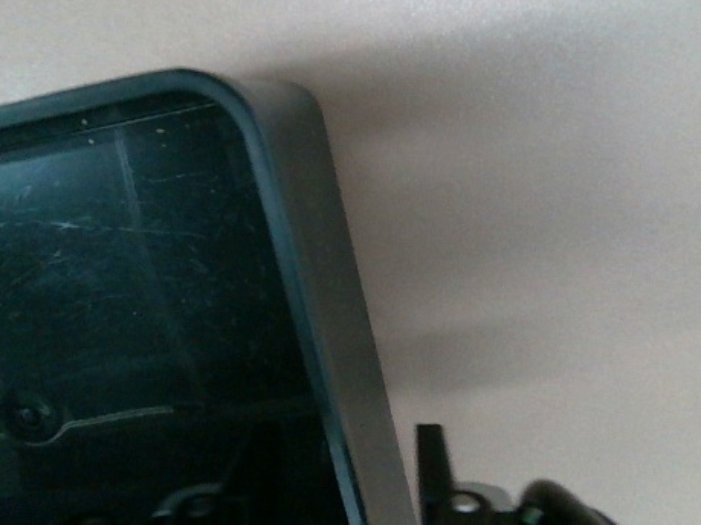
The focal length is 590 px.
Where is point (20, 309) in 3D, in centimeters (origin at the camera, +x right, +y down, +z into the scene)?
(-13.3, 1.9, 24.6)

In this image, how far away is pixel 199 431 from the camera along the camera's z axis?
0.257 m

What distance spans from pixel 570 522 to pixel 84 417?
0.723ft

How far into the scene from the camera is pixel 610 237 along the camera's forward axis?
0.675 feet

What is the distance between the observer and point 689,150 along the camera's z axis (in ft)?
0.627

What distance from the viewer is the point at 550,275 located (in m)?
0.214

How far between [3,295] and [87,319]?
0.035 meters

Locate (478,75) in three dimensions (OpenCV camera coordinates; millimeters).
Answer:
(43, -62, 191)

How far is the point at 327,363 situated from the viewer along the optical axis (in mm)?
128

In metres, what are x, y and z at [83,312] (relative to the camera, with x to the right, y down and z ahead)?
(-0.107, 0.020, 0.243)

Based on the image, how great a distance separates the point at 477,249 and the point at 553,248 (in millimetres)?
27

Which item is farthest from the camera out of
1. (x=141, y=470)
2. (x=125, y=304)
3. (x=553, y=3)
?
(x=141, y=470)

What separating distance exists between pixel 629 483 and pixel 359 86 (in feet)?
0.637

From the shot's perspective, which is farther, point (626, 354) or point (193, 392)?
point (193, 392)

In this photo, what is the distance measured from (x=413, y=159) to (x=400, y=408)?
0.335 feet

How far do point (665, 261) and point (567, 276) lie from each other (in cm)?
3.5

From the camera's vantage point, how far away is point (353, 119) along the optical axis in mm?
203

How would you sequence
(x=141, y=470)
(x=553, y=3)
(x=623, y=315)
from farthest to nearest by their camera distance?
(x=141, y=470), (x=623, y=315), (x=553, y=3)

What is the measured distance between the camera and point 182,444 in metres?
0.261

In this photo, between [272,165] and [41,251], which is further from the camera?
[41,251]

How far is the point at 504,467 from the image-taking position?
24.7 centimetres

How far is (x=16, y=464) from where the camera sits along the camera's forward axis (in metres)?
0.276

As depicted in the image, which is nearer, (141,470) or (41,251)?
(41,251)
